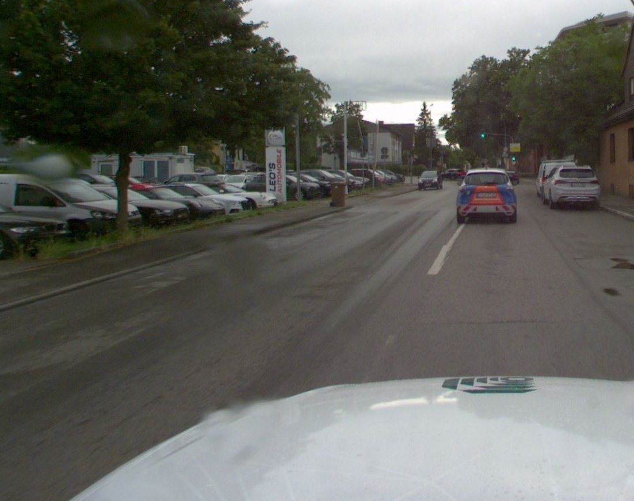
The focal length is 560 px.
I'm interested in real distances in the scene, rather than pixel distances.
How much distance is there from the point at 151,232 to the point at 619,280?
11.3 metres

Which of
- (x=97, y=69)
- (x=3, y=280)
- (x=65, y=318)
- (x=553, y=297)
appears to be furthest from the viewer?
(x=97, y=69)

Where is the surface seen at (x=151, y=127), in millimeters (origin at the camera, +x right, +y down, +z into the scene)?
(-3778, -3014, 14947)

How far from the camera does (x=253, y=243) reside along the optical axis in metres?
14.0

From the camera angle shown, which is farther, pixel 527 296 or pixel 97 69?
pixel 97 69

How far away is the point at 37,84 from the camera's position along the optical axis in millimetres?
12090

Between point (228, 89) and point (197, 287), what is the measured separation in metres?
8.43

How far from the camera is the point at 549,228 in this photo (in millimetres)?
12937

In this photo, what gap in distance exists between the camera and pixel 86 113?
13.0m

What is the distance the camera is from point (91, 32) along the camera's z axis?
41.5 ft

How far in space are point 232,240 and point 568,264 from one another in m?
8.58

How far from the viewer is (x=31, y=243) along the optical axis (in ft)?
45.1

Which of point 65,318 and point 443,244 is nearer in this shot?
point 65,318

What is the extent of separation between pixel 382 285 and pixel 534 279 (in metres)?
2.06

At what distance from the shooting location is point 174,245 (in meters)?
13.5

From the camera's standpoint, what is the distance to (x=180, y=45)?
1354cm

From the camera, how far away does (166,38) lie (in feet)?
40.9

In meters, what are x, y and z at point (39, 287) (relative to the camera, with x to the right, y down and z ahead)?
(-3.78, 0.42, 9.77)

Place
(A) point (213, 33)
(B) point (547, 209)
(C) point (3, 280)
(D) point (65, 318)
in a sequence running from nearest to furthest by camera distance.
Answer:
(D) point (65, 318), (C) point (3, 280), (A) point (213, 33), (B) point (547, 209)

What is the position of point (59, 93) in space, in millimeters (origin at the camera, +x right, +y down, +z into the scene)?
(-4999, -3256, 13058)

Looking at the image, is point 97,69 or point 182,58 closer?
point 97,69

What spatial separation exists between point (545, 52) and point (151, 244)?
932 inches

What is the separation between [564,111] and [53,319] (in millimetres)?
27546
